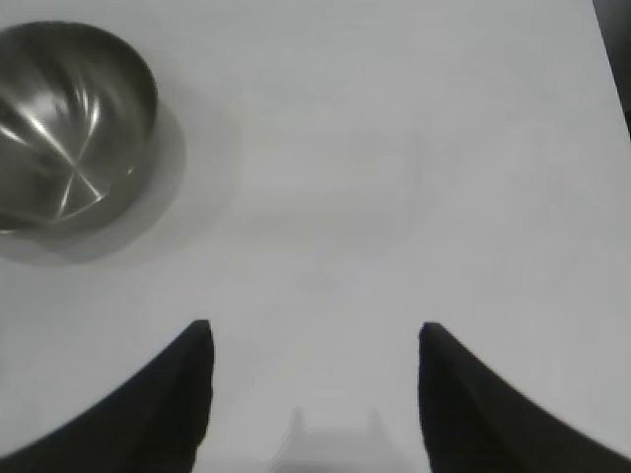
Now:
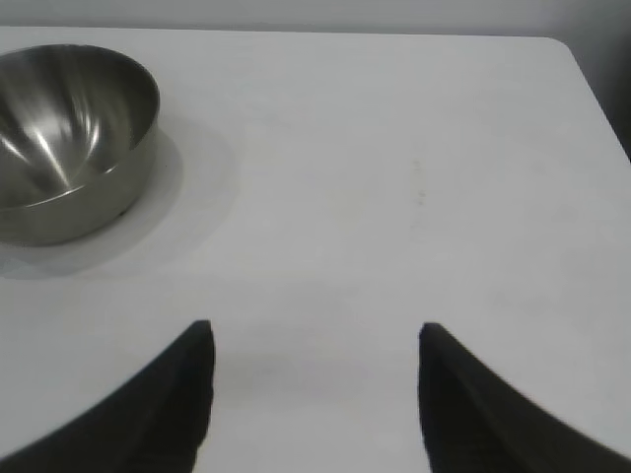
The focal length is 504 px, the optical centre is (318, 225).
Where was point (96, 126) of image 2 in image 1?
[94, 102]
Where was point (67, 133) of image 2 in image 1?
[64, 112]
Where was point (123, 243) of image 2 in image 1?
[138, 232]
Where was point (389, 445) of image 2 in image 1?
[377, 421]
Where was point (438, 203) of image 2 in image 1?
[430, 186]
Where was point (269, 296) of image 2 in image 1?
[274, 285]
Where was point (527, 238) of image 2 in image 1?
[510, 225]
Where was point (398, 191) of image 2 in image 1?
[393, 172]
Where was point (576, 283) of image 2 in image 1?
[548, 271]
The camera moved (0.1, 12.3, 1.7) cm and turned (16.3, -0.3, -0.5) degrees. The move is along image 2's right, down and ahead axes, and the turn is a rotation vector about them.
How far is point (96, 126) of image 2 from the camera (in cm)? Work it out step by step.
In image 1: (94, 102)
Lens distortion: small
With the camera's turn undone = (94, 102) rotated by (-16.3, 0.3, 0.5) degrees = (104, 246)
Parallax in y = 246 - 126 = 120 px
Pixels from centre = 246 - 225 = 21 px
Depth = (focal length * move down - pixels from centre * move ahead) / parallax = (504 * 12.3 - 21 * 1.7) / 120 = (6199.2 - 35.7) / 120 = 6163.5 / 120 = 51.4 cm
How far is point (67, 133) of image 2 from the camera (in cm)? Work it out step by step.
In image 1: (64, 112)
Lens distortion: small
With the camera's turn undone = (64, 112) rotated by (-16.3, 0.3, 0.5) degrees = (73, 255)
Parallax in y = 255 - 133 = 122 px
Pixels from centre = 255 - 225 = 30 px
Depth = (focal length * move down - pixels from centre * move ahead) / parallax = (504 * 12.3 - 30 * 1.7) / 122 = (6199.2 - 51) / 122 = 6148.2 / 122 = 50.4 cm
